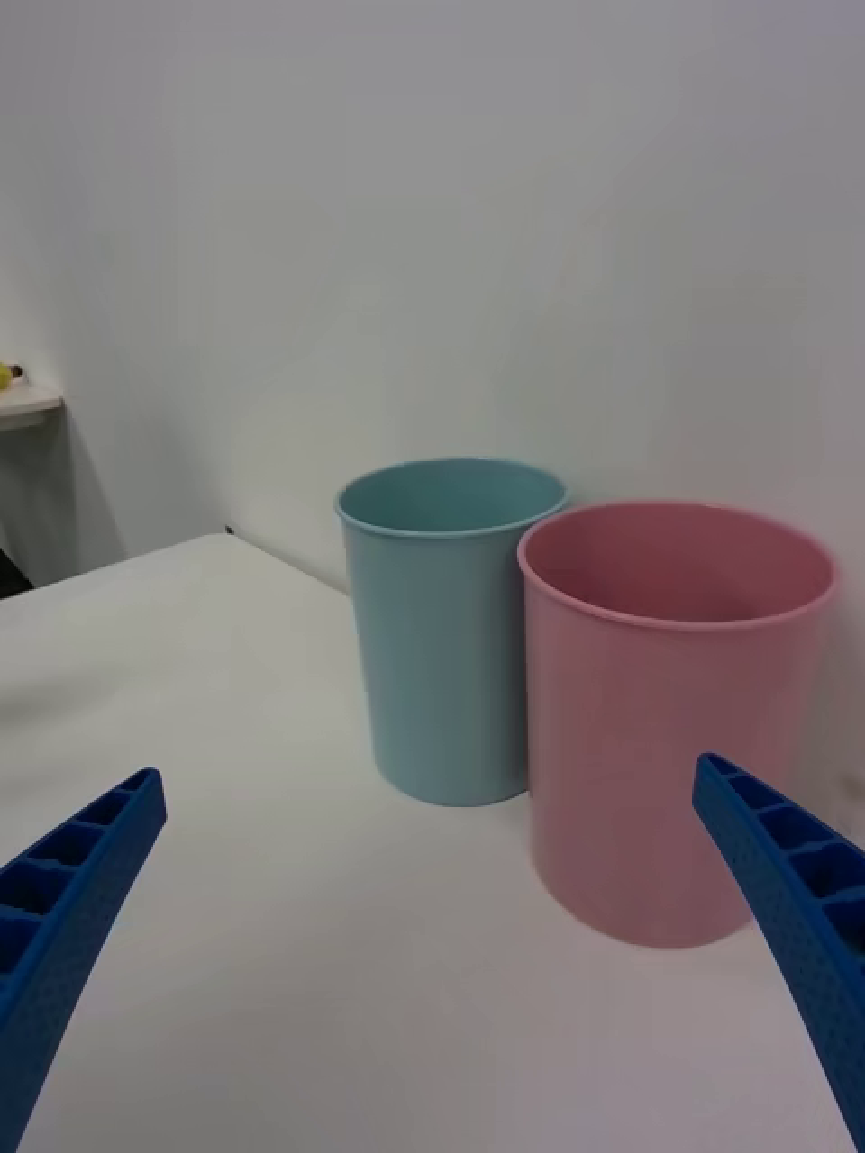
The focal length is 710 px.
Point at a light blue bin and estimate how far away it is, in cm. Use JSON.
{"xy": [453, 622], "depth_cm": 45.5}
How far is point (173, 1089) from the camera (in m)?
0.36
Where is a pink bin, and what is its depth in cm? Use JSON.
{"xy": [674, 712], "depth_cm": 34.0}
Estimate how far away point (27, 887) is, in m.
0.11
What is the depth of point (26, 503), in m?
2.19
